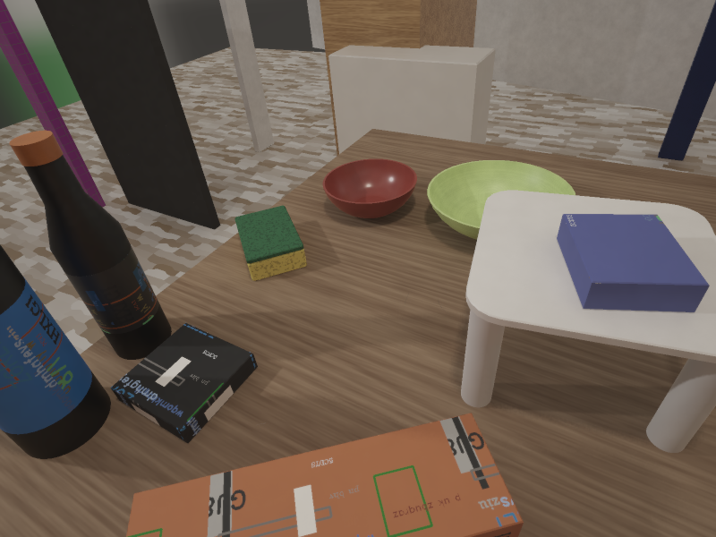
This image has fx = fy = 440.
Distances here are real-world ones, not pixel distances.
Next, the distance between the spot at pixel column 429, row 167 and the spot at pixel column 687, row 280.

About 50.9cm.

Find the distance between the spot at pixel column 694, row 296 and the camera.

About 29.1cm.

Range to the box at column 628, row 263?

About 30.5cm.

Tell me the distance from the camera to the spot at pixel column 429, row 167.

About 75.5cm.

What's the z-distance of the bottle at column 93, row 251 from the camera?

About 38.3cm.

